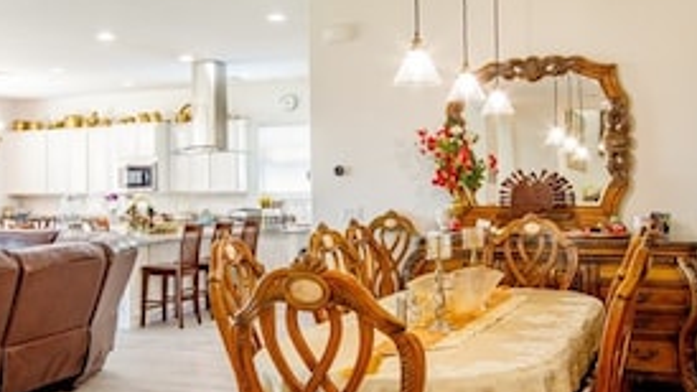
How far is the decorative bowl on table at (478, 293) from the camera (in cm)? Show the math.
Opposite edges: (446, 289), (499, 288)
Real size ≈ 21.4 cm
Size in pixels = sqrt((499 - 446)^2 + (289 - 288)^2) = 53 px
Focal length ≈ 800 px
Depth = focal length * real size / size in pixels = 800 * 21.4 / 53 = 323.0 cm
